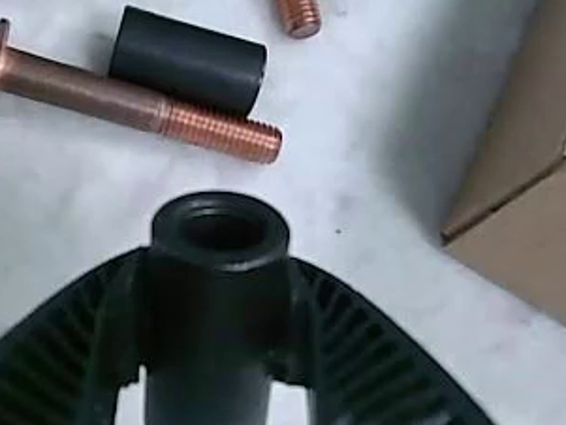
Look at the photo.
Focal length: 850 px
- How far into the scene is the black sleeve @ <209, 360>, counting from the camera? Roughly is fine.
- 120 mm
- What's the depth of the spot at pixel <397, 384> in this frame? Roughly is fine.
- 104 mm
- How far does the camera sit from the spot at pixel <234, 348>? Roughly is fine.
- 120 mm
- Say the depth of the spot at pixel <388, 168>. Roughly is fine.
- 201 mm
- Which has the larger depth value, the spot at pixel <185, 339> or the spot at pixel <467, 260>?
- The spot at pixel <467, 260>
